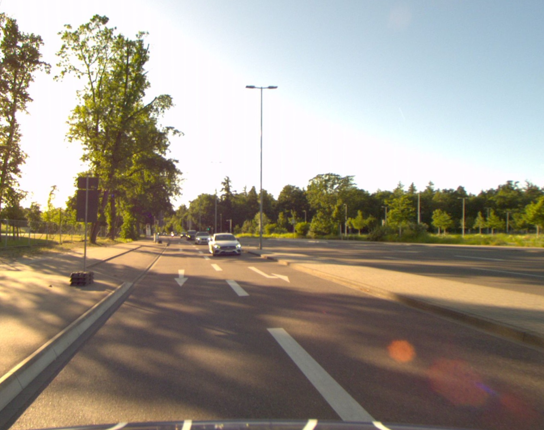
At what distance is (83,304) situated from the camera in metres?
7.10

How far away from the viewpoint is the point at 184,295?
30.7 ft

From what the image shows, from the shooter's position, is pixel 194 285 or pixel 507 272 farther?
pixel 507 272

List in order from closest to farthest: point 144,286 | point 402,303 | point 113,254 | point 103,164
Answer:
point 402,303, point 144,286, point 113,254, point 103,164

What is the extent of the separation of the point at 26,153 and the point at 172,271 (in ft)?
74.7

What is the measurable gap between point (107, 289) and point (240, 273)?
5.99 meters

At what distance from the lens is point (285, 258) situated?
19644 millimetres

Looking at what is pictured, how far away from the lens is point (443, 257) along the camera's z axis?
21571 millimetres

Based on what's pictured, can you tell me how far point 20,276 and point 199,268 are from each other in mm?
7589

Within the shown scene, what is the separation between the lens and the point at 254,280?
12.4m

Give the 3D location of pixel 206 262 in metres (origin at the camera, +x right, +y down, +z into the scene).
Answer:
(-3.64, 2.52, 19.41)

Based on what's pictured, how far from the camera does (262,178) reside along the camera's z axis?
2827 cm

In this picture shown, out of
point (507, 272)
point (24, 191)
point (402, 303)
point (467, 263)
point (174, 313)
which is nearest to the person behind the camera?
point (174, 313)

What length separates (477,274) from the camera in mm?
14333

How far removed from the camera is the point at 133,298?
891cm

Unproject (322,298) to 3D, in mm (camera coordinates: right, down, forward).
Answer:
(1073, 1971, 9049)

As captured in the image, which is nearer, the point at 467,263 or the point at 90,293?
the point at 90,293

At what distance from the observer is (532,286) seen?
11.6 m

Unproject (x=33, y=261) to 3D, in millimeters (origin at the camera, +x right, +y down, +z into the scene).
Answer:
(-11302, 2141, 15367)

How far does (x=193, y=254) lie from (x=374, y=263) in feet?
41.5

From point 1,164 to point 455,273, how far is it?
30289 mm

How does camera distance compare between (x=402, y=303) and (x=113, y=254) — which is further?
(x=113, y=254)

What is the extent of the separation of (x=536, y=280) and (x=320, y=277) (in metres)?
6.09
